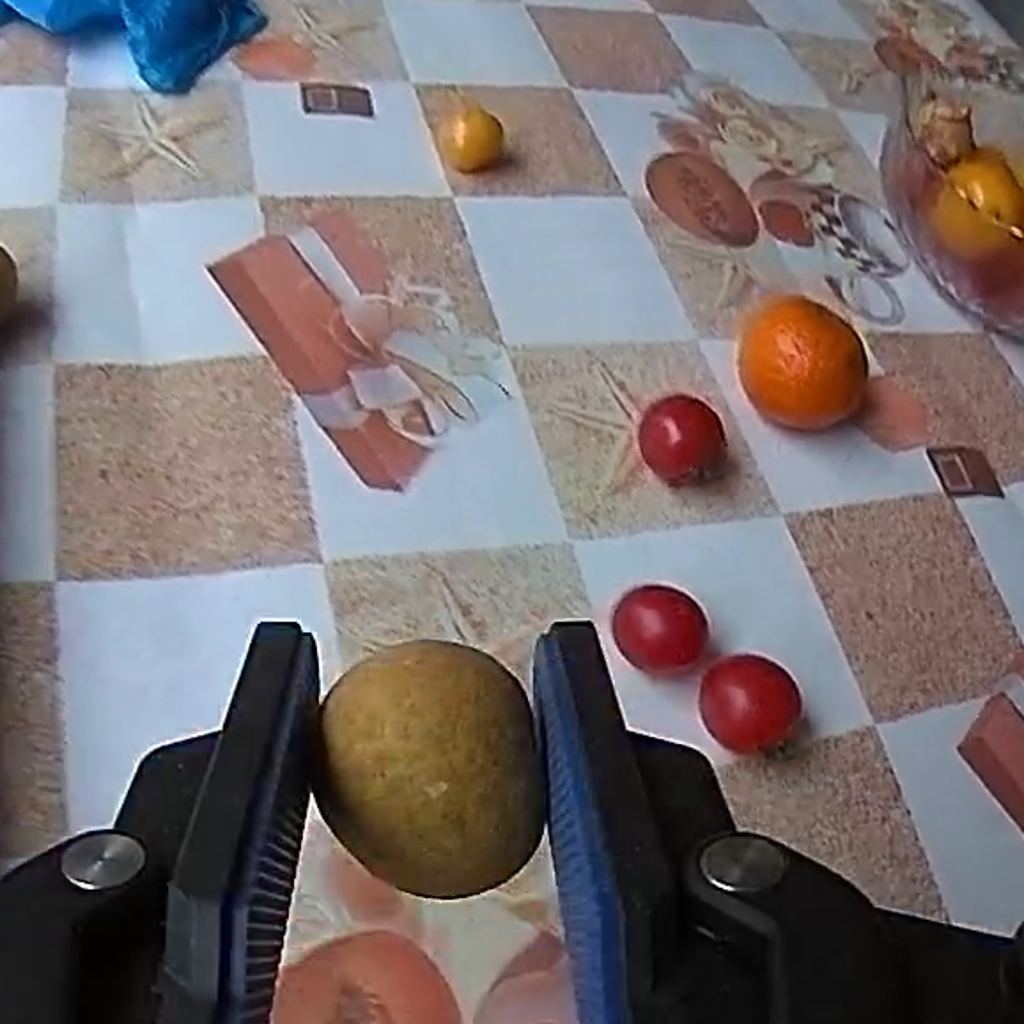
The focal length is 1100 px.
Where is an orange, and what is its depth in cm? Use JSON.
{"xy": [805, 367], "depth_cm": 29.0}
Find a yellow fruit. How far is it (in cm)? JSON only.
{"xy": [470, 135], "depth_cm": 35.6}
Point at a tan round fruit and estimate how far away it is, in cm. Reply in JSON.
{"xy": [431, 775], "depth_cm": 10.1}
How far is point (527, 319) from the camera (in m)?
0.32
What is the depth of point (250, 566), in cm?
25.1
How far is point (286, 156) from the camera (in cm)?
35.2
